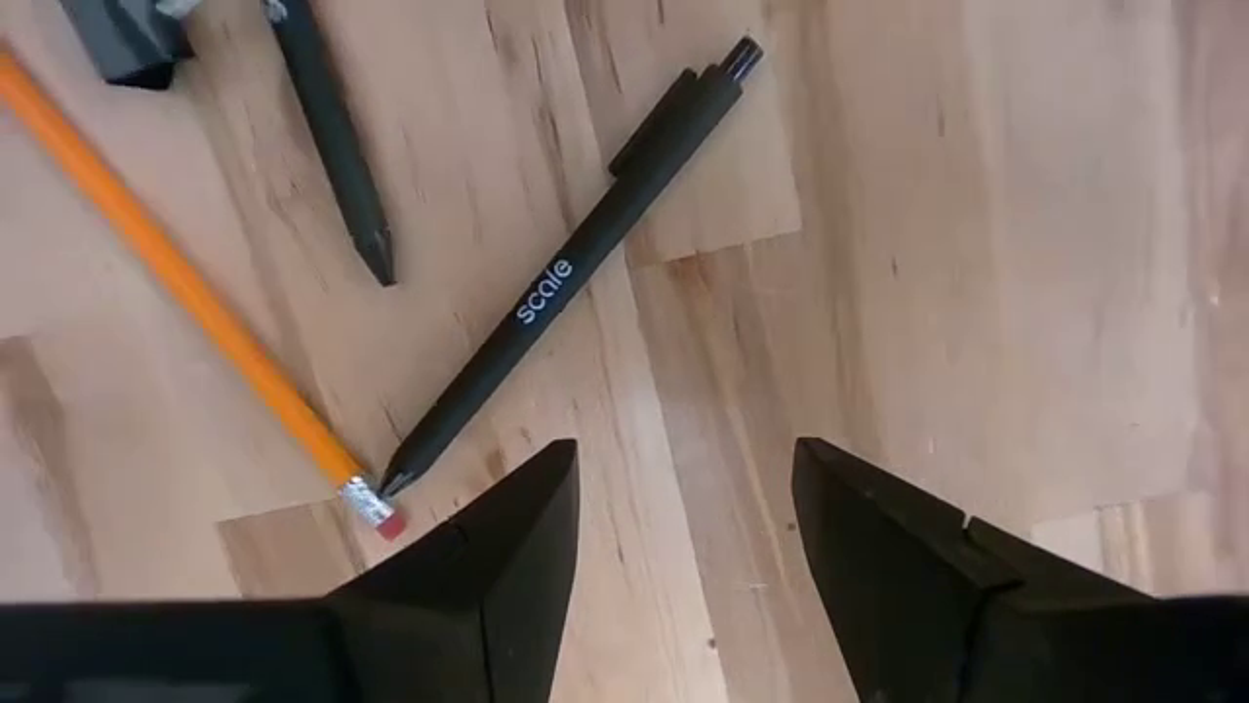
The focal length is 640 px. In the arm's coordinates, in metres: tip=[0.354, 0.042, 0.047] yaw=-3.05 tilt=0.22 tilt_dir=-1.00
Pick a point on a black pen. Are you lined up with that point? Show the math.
Black pen: pixel (695, 104)
Where the gripper would land: (700, 393)
Offset right in the image ≈ -0.003 m
Offset up in the image ≈ 0.069 m
Image right, in the arm's axes = (cos(yaw), sin(yaw)) = (cos(-3.05), sin(-3.05)) = (-0.996, -0.091)
Image up, in the arm's axes = (-sin(yaw), cos(yaw)) = (0.091, -0.996)
Move = offset right × image right + offset up × image up = -0.003 × (-0.996, -0.091) + 0.069 × (0.091, -0.996) = (0.009, -0.068) m
Target = tip + move = (0.354, 0.042) + (0.009, -0.068) = (0.363, -0.026) m
Distance to move = √(0.009² + (-0.068)²) = 0.069 m
Lined up (within 0.02 m)? 0.069 ≥ 0.02, so no
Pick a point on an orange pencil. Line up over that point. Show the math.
Orange pencil: pixel (84, 166)
Where the gripper would land: (700, 393)
Offset right in the image ≈ -0.153 m
Offset up in the image ≈ 0.056 m
Image right, in the arm's axes = (cos(yaw), sin(yaw)) = (cos(-3.05), sin(-3.05)) = (-0.996, -0.091)
Image up, in the arm's axes = (-sin(yaw), cos(yaw)) = (0.091, -0.996)
Move = offset right × image right + offset up × image up = -0.153 × (-0.996, -0.091) + 0.056 × (0.091, -0.996) = (0.157, -0.042) m
Target = tip + move = (0.354, 0.042) + (0.157, -0.042) = (0.511, 0.000) m
Distance to move = √(0.157² + (-0.042)²) = 0.163 m
Already lined up (within 0.02 m)? 0.163 ≥ 0.02, so no
